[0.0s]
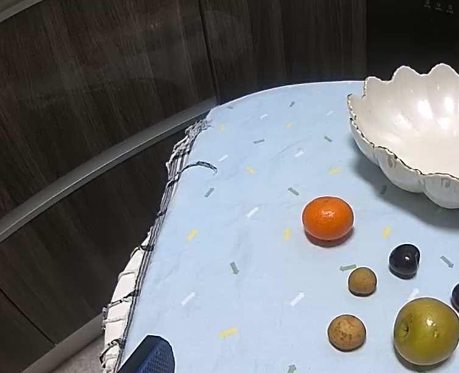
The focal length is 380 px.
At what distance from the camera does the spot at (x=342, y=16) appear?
0.813 m

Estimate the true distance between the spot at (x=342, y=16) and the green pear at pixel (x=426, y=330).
0.806 m

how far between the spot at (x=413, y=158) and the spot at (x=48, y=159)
0.586 m

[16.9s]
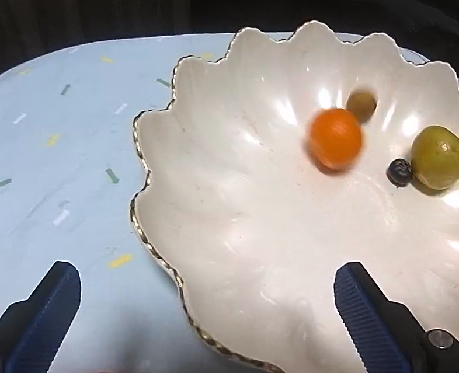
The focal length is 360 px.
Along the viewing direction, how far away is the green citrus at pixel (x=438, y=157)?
0.231 m

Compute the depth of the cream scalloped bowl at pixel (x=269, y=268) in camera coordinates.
0.219 m

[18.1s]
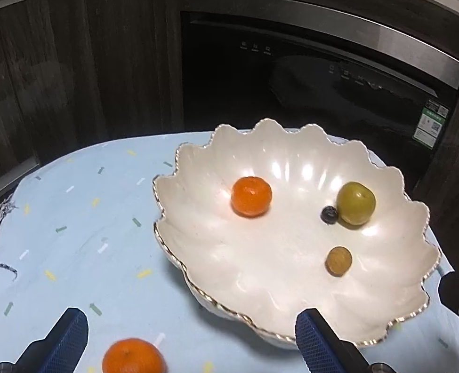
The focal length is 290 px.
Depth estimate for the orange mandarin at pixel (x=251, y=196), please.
0.305 m

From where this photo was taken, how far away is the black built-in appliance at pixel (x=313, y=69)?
0.505 m

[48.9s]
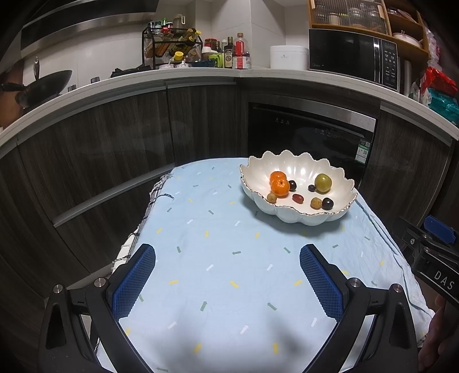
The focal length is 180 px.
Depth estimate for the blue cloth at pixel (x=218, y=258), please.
0.287 m

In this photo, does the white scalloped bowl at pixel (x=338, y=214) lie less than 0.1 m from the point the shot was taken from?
Nope

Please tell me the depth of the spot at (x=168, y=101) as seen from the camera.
0.562 m

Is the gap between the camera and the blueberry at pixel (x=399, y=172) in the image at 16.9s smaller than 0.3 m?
Yep

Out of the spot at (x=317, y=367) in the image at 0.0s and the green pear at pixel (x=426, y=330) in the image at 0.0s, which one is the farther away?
The spot at (x=317, y=367) in the image at 0.0s

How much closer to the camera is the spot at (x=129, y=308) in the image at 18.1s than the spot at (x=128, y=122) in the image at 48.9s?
0.269 m

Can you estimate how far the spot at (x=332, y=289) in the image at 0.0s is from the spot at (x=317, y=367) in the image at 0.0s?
0.074 m

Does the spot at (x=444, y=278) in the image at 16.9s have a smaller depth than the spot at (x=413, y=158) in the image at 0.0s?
Yep

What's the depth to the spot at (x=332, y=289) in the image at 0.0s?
0.296 m

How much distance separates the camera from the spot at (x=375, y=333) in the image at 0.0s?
0.253 m

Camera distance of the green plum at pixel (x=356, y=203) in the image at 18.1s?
0.298 m

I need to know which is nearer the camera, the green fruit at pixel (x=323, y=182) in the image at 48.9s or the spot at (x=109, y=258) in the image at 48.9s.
The green fruit at pixel (x=323, y=182) in the image at 48.9s

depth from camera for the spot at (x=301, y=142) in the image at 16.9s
0.280 m

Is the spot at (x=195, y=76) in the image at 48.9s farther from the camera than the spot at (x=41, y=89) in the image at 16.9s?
Yep

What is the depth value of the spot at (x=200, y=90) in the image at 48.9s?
0.624 m

